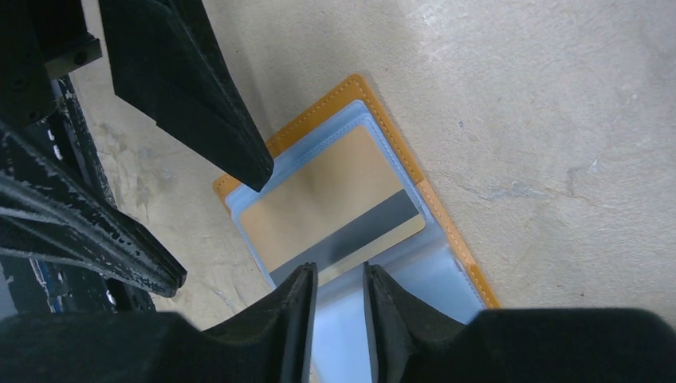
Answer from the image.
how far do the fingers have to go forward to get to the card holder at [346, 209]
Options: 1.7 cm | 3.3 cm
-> 3.3 cm
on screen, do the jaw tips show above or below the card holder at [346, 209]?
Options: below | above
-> below
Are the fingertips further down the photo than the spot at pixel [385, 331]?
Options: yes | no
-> no
